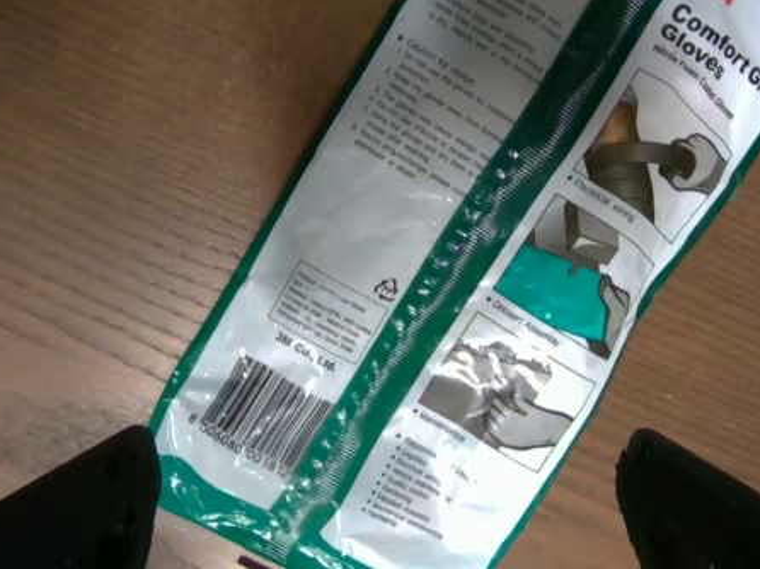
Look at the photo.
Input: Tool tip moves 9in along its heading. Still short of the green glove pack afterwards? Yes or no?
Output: No
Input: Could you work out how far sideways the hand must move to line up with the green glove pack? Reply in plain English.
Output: In the left-right direction, the green glove pack is displaced from the claw by 1.8in right.
